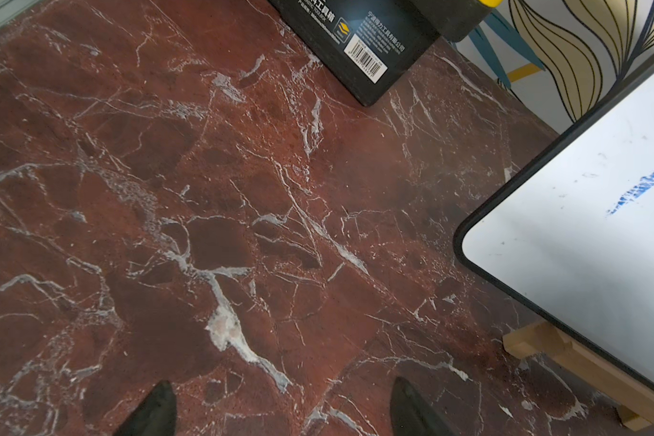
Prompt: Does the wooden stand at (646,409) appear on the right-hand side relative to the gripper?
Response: yes

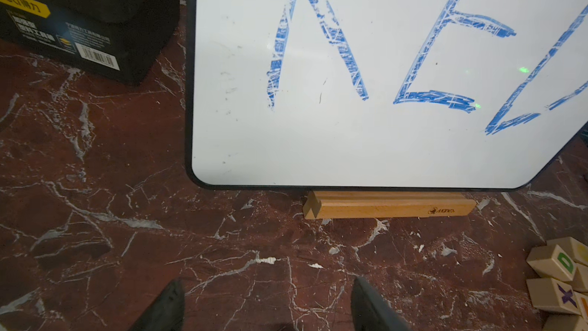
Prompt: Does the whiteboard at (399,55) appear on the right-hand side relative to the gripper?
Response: yes

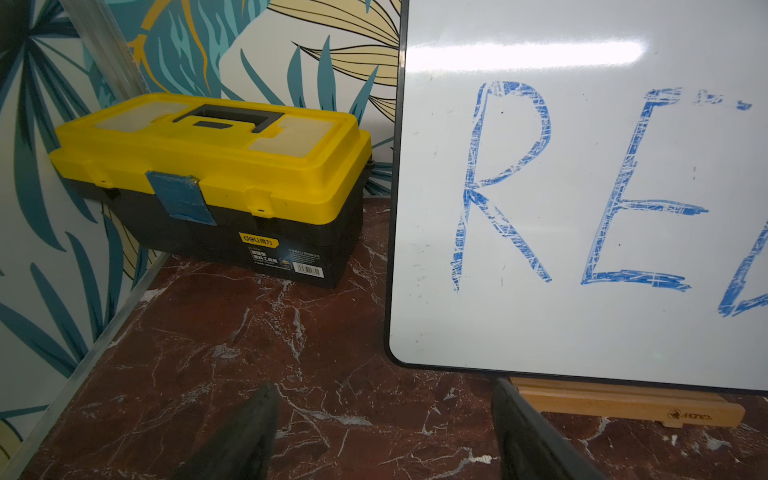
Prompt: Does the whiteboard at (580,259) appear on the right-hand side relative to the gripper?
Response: yes

